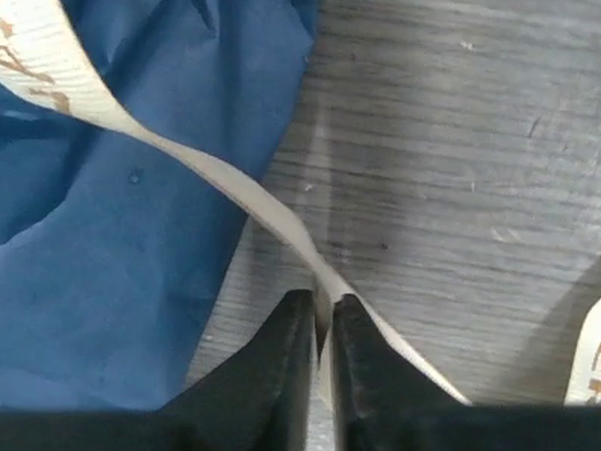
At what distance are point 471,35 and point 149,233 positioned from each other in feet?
0.248

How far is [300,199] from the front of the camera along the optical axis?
0.150m

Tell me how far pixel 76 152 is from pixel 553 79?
9.5cm

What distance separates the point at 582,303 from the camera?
14.8 cm

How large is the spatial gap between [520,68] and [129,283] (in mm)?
89

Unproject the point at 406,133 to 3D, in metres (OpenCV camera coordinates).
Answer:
(0.023, -0.020, 0.139)

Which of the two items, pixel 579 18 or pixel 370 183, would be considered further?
pixel 370 183

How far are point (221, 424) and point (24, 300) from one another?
0.069 meters

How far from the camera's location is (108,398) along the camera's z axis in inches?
5.38

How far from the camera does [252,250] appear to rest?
0.518 feet

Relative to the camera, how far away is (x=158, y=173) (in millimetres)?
131

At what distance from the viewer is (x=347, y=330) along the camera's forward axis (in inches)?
4.50

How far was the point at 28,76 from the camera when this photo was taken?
0.271ft

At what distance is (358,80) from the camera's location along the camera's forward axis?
0.137 meters

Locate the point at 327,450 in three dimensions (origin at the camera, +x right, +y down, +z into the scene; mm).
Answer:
(8, 61, 178)

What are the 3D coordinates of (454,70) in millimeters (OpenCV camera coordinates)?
(32, -32, 132)

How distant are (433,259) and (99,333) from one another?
2.93 inches

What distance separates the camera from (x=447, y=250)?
148 millimetres

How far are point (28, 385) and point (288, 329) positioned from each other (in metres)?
0.058
